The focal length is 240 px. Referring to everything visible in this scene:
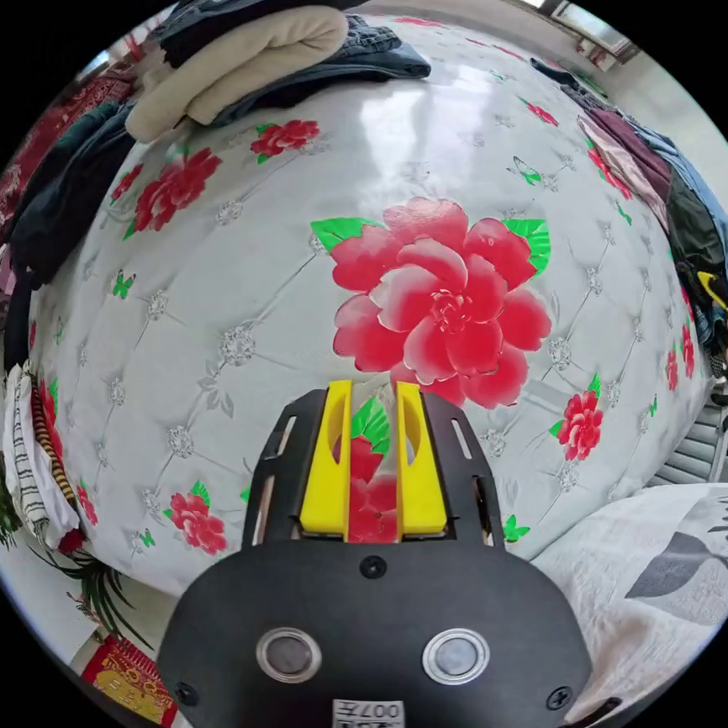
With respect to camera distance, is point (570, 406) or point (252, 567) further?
point (570, 406)

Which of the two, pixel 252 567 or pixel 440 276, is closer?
pixel 252 567

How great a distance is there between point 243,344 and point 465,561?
0.199 metres

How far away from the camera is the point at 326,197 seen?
18.7cm

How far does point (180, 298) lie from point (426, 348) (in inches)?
9.09

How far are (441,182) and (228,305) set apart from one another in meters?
0.229

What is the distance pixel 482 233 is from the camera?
183mm

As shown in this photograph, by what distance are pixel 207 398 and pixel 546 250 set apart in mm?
352

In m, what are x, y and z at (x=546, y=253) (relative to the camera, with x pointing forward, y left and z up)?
(0.181, -0.180, 0.116)

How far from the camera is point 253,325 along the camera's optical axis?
0.183m

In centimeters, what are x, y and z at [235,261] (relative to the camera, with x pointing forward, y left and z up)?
(18.6, 11.5, 9.3)

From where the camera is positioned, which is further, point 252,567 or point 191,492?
point 191,492

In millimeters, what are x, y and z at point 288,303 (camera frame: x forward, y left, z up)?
(183, 60, 49)

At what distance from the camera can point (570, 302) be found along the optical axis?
0.178 metres

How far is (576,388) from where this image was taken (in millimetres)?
175

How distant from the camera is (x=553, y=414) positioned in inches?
6.89

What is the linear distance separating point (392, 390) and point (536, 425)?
0.461ft

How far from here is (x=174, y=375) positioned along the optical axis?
0.599 feet

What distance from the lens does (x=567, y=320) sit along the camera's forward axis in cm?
17.8

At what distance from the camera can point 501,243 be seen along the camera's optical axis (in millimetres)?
182

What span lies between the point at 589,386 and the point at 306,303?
11.30 inches
